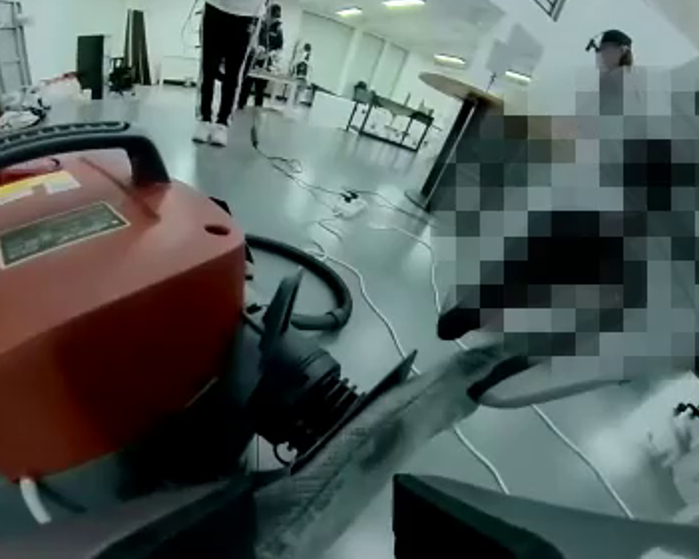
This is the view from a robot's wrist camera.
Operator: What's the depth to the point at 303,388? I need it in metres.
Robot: 0.134 m.
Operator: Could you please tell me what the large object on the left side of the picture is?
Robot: It is a red machine with a black carrying handle and a label on its casing.
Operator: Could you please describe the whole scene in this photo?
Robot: The photo shows a bright indoor room with a shiny pale floor, white cables running across it and tables in the background. A red machine with a black handle is close to the camera, and people are standing in the room. Part of the right side is hidden by pixelation.
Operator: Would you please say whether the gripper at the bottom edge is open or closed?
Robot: It appears to be open.
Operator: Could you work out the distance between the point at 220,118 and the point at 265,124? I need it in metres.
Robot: 1.033 m.
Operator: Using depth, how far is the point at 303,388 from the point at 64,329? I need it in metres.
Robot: 0.101 m.
